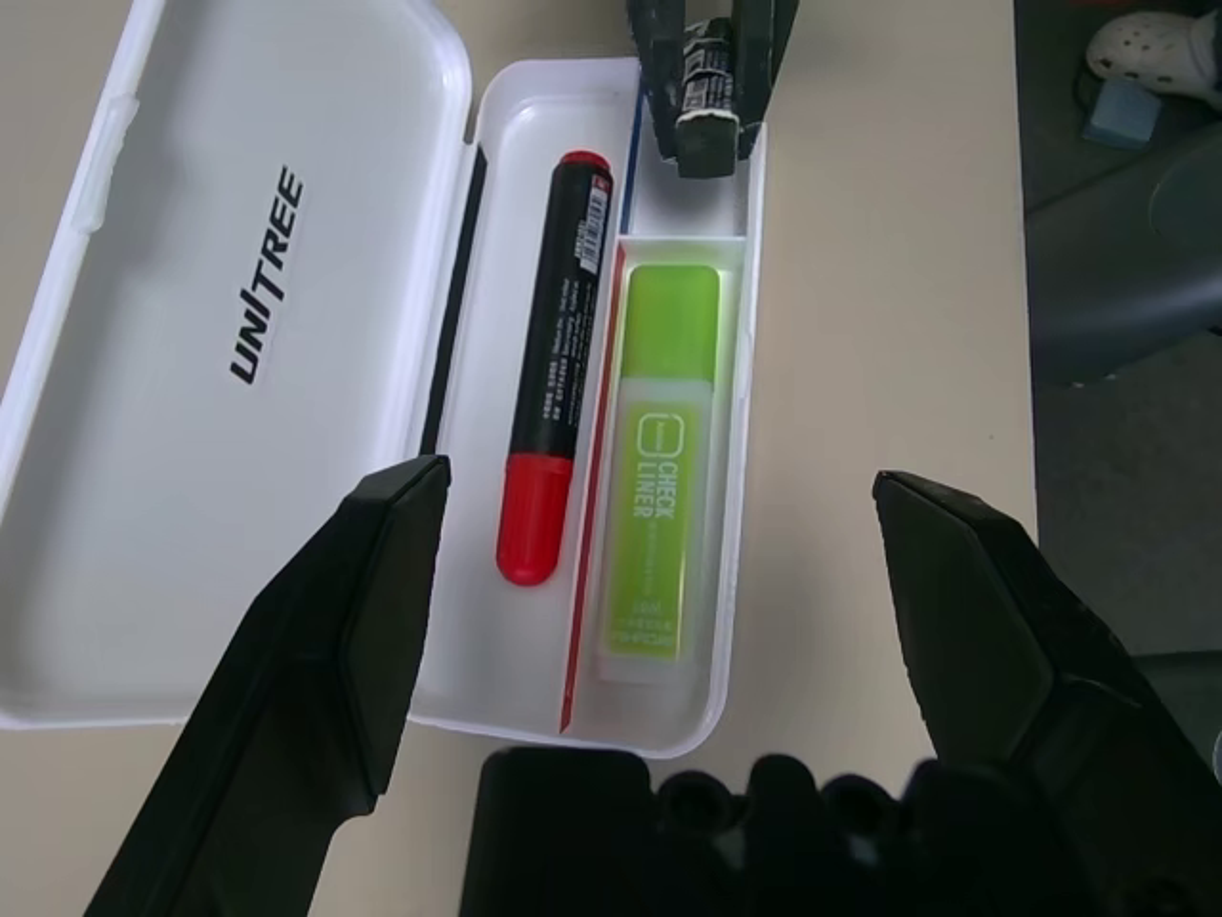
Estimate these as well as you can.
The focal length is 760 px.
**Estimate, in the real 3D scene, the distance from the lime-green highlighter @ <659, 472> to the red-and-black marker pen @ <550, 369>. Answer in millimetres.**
About 40 mm

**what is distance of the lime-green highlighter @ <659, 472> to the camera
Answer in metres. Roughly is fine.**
About 0.19 m

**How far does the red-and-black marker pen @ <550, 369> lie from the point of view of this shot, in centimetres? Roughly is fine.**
About 20 cm

